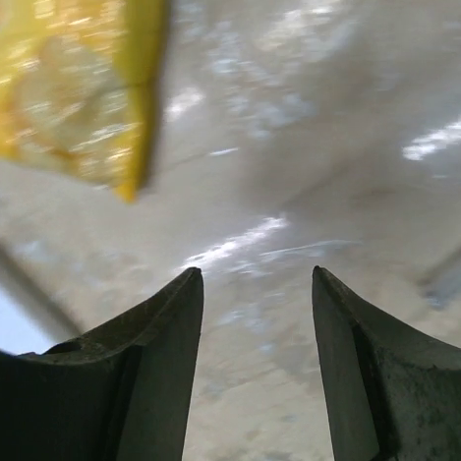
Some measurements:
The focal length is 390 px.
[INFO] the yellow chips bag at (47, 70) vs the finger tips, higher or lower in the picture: higher
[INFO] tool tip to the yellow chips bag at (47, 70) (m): 0.12
